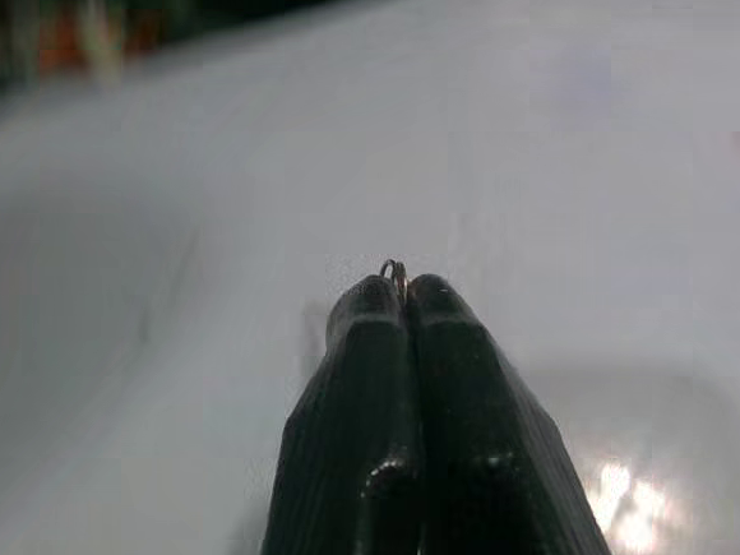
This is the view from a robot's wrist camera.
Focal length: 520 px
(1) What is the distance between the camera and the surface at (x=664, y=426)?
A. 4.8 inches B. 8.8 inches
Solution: A.
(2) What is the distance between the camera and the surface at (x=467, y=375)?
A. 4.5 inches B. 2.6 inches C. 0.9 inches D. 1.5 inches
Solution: B.
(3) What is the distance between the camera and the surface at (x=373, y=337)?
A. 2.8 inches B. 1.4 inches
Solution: A.
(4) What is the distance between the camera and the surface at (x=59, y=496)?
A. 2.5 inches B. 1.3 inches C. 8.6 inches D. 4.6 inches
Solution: D.
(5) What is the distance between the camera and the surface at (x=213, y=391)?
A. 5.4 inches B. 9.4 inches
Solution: A.
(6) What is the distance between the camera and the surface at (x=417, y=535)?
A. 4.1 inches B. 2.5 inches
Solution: B.
